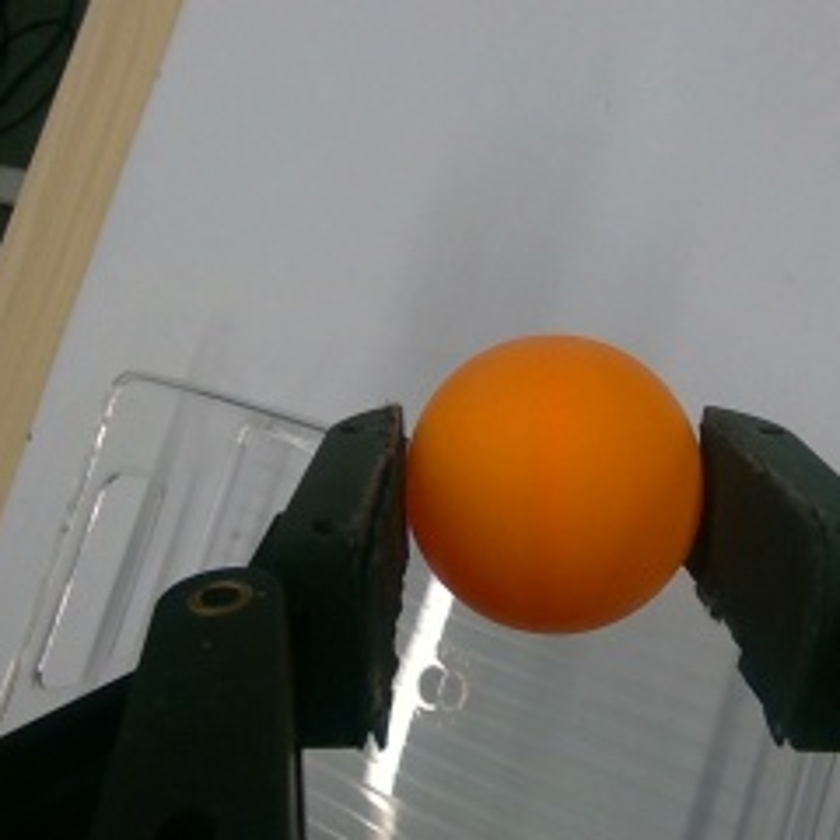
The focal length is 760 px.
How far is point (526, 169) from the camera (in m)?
0.33
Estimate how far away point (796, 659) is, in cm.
7.1
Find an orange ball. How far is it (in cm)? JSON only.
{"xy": [554, 474], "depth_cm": 8.0}
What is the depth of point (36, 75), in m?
1.54
